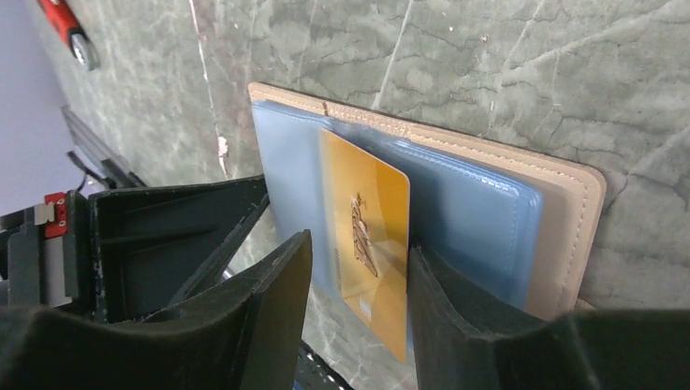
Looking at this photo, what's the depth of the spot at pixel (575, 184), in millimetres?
~100 millimetres
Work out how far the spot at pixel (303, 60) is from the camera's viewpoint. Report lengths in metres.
~0.164 metres
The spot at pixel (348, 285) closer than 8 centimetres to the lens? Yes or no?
no
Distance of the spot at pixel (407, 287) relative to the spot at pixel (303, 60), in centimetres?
~9.7 centimetres
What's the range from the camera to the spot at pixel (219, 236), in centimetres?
~20.2 centimetres
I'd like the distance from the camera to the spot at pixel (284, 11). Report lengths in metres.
~0.162 metres
